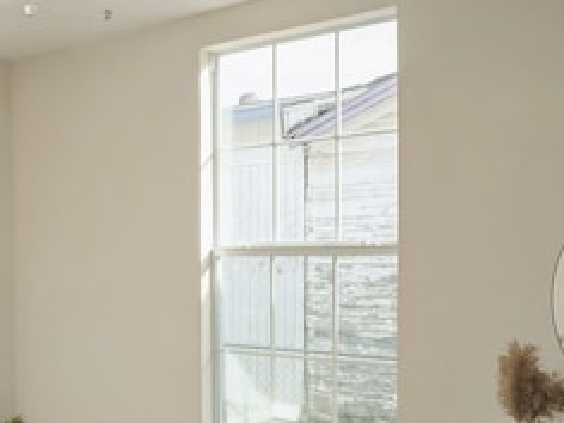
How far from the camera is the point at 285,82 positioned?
3497 millimetres

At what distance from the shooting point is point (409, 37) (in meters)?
3.11

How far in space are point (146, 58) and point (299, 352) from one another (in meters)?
1.59

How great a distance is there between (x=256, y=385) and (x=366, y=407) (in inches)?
21.1

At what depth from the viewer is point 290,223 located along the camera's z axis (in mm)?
3454

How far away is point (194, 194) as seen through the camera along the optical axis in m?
3.54

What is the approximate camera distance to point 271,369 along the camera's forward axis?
3450mm

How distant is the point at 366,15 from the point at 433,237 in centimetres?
94

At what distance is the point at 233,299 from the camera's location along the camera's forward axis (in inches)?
140

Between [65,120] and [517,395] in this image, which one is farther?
[65,120]

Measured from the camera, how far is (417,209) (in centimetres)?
306

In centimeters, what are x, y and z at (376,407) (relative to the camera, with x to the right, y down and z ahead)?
(37, 82, 320)

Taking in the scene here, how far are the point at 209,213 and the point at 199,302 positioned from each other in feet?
1.38

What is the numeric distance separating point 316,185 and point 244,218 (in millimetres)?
397

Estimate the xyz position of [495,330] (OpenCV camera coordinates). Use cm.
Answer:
(75, 44, 289)

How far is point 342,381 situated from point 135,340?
3.50 feet

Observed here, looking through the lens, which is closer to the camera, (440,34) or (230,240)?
(440,34)

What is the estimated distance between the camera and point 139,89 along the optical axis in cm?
372

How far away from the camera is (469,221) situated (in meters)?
2.96

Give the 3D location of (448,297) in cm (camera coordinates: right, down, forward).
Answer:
(60, 33, 298)
